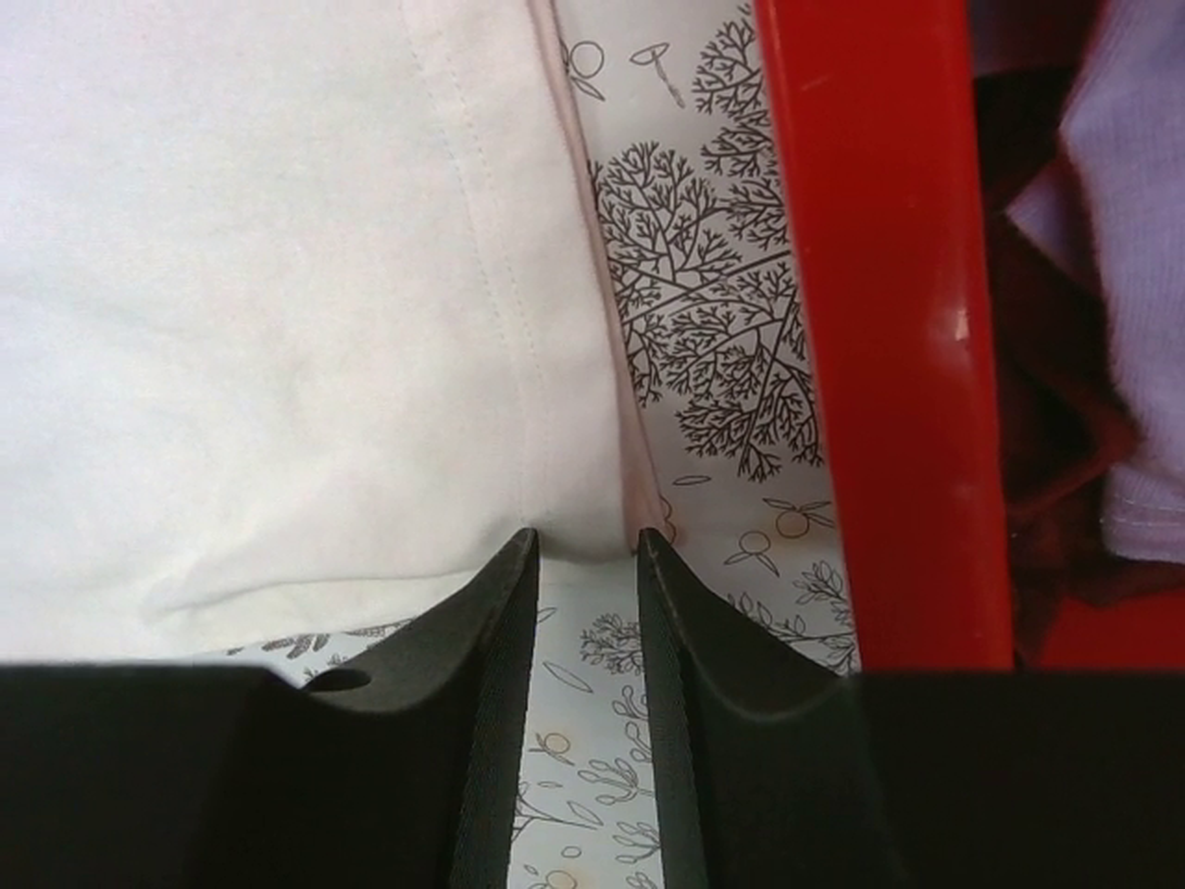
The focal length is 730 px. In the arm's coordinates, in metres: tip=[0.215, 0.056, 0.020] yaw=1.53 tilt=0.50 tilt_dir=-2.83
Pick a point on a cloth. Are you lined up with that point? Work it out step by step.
Cloth: pixel (306, 343)
Going straight down, the gripper lands at: (595, 523)
Gap right in the image ≈ -0.064 m
Gap up in the image ≈ 0.036 m
Image right, in the arm's axes = (cos(yaw), sin(yaw)) = (cos(1.53), sin(1.53)) = (0.041, 0.999)
Image up, in the arm's axes = (-sin(yaw), cos(yaw)) = (-0.999, 0.041)
Move = gap right * image right + gap up * image up = -0.064 * (0.041, 0.999) + 0.036 * (-0.999, 0.041) = (-0.039, -0.062) m
Target = tip + move = (0.215, 0.056) + (-0.039, -0.062) = (0.176, -0.006) m
Length of the move = sqrt((-0.039)^2 + (-0.062)^2) = 0.073 m
Lined up (within 0.02 m)? 0.073 >= 0.02, so no
